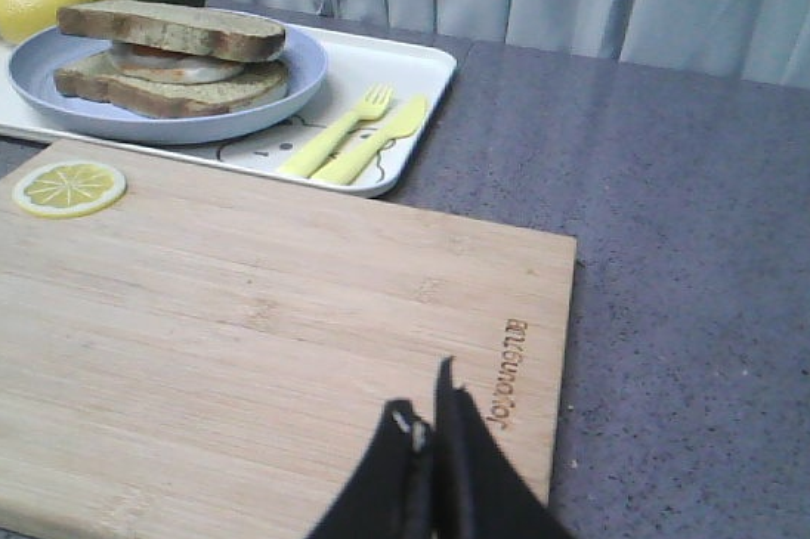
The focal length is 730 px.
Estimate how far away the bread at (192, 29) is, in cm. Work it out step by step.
Real span ≈ 15.5 cm
Edge pixels: (60, 10), (283, 43)
Apparent span = √((283 − 60)² + (43 − 10)²) = 225 px
Distance from the camera = focal length × real span ÷ apparent span = 730 × 15.5 ÷ 225 = 50.3 cm
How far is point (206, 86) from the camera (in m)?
0.520
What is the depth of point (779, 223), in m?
0.482
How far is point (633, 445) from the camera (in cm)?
31.8
